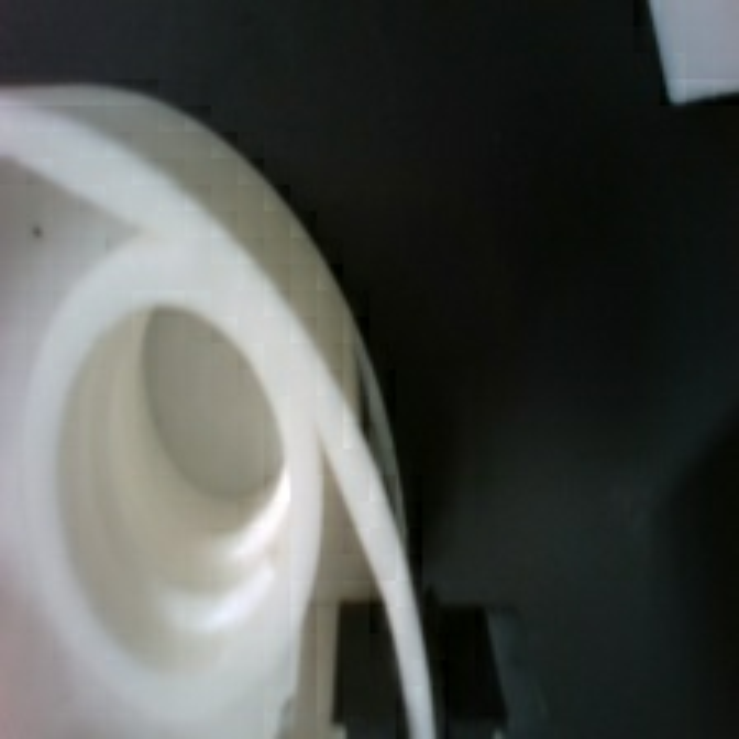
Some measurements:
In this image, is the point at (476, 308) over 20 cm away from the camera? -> No.
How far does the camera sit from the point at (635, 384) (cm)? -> Around 9.3 cm.
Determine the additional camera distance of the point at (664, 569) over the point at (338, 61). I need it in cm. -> Around 2.0 cm.
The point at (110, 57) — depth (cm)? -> Around 7.7 cm.
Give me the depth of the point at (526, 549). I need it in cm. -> Around 9.7 cm.
